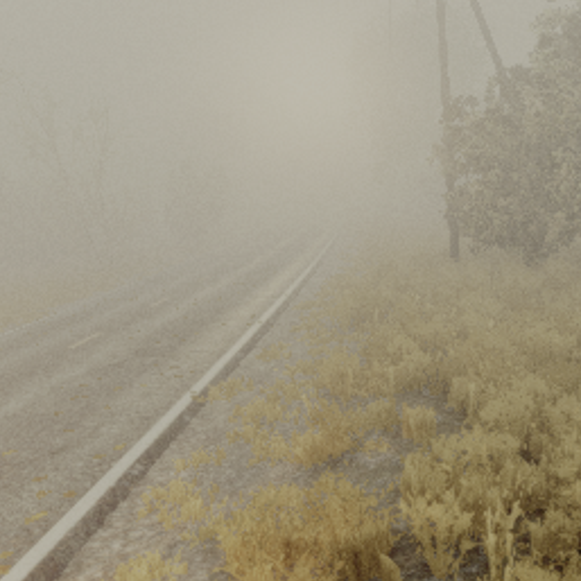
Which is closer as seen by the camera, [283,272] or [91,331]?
[91,331]

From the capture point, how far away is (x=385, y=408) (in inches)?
329

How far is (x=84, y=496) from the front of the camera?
7.38 m

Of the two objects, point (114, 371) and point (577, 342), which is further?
point (114, 371)

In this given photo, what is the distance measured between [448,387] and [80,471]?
460 cm

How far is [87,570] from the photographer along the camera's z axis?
6.14 meters

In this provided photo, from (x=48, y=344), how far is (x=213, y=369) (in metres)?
5.78

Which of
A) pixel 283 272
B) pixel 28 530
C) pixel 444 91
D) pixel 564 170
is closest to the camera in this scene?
pixel 28 530

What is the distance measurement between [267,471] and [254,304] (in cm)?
1090

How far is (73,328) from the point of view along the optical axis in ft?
59.5

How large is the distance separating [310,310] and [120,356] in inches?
199

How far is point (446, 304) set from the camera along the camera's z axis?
14.4m

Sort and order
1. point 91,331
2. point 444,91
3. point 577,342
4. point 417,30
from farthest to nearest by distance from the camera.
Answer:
1. point 417,30
2. point 444,91
3. point 91,331
4. point 577,342

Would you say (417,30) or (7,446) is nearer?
(7,446)

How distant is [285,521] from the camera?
6.18m

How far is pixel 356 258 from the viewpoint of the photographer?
87.8ft

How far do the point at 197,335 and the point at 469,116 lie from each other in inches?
344

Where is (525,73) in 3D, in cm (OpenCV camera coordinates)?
(615, -567, 1779)

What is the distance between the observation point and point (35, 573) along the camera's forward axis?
6.04 m

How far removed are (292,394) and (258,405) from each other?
0.66m

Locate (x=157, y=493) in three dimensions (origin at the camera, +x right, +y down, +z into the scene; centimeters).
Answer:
(-121, 190, 729)
